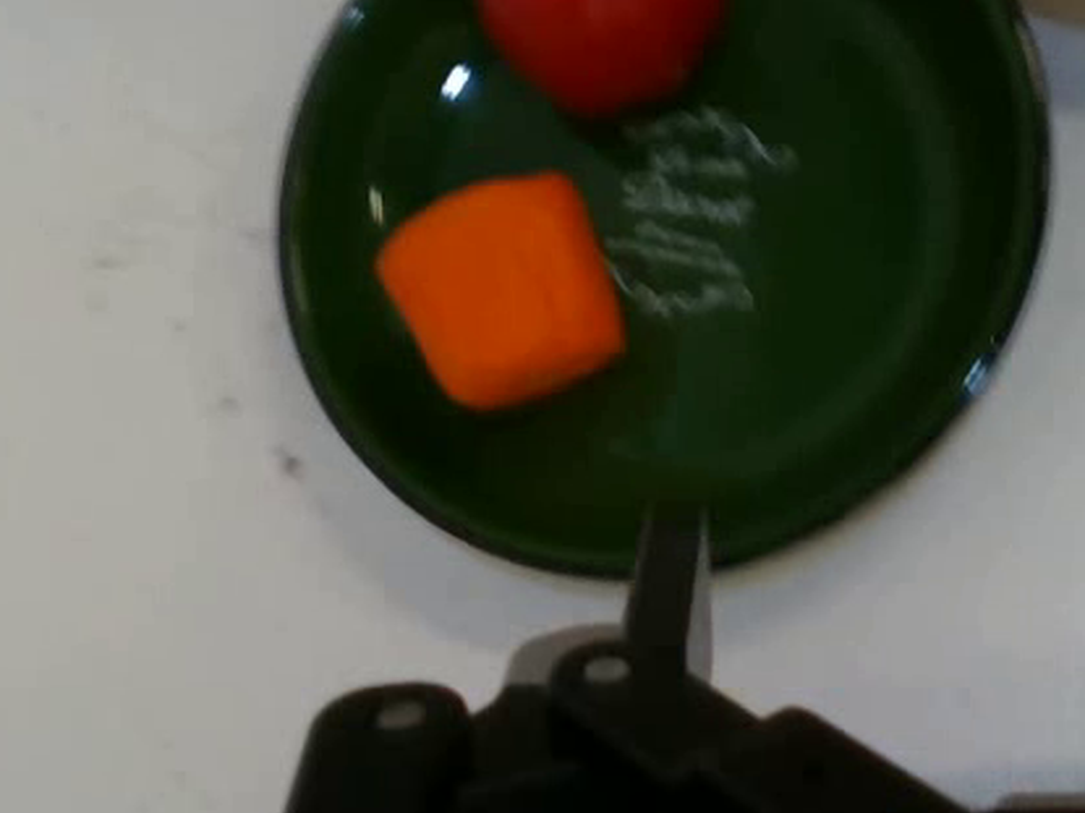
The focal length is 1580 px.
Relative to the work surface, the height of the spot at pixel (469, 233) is 2 in.
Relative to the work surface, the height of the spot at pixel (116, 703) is 0 in.
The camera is 17 in above the work surface.
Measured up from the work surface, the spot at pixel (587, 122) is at 0 in.
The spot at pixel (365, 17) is 1 in above the work surface.
